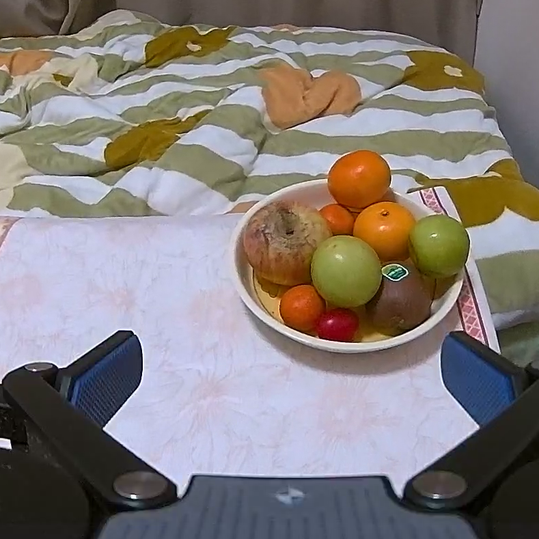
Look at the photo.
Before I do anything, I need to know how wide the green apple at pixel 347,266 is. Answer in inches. Around 2.0 in, I'd say.
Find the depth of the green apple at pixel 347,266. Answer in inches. That's 14.6 in.
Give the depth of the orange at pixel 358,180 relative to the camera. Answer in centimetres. Approximately 45.6 cm.
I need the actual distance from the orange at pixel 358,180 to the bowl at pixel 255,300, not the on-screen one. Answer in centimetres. Around 14.3 cm.
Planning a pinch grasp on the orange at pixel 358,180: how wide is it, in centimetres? Close to 5.8 cm.
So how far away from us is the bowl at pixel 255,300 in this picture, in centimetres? That's 40.5 cm.
